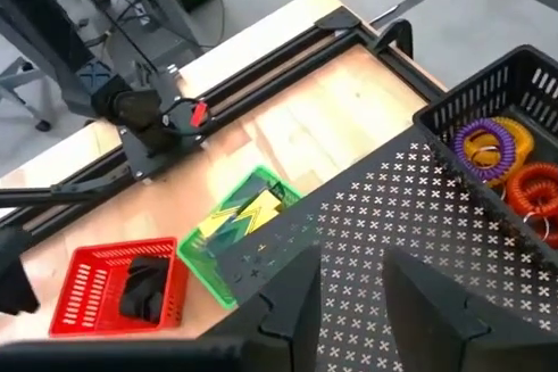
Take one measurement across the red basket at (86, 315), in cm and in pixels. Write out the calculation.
Physical span ≈ 15.1 cm
Edges: (60, 292), (185, 282)
Apparent span = √((185 - 60)² + (292 - 282)²) = 125 px
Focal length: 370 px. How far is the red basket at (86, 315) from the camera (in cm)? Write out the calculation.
Distance from the camera = focal length × physical span / apparent span = 370 × 15.1 / 125 = 44.7 cm
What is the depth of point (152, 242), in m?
0.467
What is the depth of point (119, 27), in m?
1.938
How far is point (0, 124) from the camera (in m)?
2.176
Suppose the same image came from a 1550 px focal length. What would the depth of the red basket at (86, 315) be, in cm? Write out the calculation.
Distance from the camera = focal length × physical span / apparent span = 1550 × 15.1 / 125 = 187.2 cm
